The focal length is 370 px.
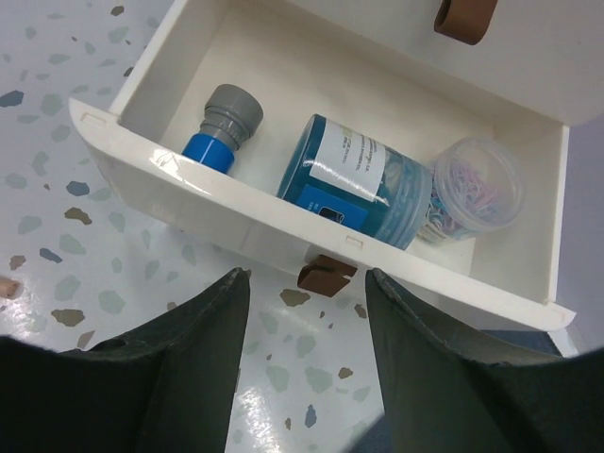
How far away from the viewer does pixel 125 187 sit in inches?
6.81

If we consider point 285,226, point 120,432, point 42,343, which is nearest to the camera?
point 120,432

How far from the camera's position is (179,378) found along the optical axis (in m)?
0.073

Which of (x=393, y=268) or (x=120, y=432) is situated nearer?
(x=120, y=432)

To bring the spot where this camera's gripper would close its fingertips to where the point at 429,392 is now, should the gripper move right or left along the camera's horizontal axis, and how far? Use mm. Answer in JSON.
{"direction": "right", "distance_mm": 25}

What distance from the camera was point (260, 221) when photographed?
14.7 cm

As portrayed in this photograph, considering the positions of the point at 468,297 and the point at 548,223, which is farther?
the point at 548,223

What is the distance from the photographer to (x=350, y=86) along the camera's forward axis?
0.236 meters

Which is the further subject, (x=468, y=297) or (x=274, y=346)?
(x=274, y=346)

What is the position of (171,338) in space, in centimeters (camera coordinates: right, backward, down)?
(-3.0, -7.9, 2.3)

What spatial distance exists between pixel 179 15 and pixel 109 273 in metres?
0.187

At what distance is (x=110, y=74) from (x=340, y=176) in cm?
26.0

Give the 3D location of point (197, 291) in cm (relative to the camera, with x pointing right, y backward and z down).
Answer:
(-8.6, -28.6, 4.5)

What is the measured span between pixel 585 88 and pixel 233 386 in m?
0.232

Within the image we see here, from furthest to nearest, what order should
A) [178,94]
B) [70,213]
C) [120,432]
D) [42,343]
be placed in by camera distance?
1. [70,213]
2. [42,343]
3. [178,94]
4. [120,432]

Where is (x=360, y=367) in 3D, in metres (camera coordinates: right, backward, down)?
(0.043, -0.307, 0.112)

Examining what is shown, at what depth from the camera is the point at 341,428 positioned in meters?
0.288

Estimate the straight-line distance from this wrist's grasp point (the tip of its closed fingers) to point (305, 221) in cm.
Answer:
2.2

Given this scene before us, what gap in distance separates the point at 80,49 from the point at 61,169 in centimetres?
11.2

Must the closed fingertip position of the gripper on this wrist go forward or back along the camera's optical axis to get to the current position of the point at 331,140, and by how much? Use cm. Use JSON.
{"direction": "forward", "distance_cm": 2.6}

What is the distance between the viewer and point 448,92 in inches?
9.83

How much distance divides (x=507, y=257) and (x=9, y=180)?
34.3 centimetres

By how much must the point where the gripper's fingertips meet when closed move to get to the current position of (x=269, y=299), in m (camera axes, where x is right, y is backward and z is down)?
(-0.031, -0.151, 0.036)

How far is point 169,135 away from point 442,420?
189 mm

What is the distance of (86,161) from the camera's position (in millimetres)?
288

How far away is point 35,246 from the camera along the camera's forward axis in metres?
0.261

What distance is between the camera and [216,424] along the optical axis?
0.330 ft
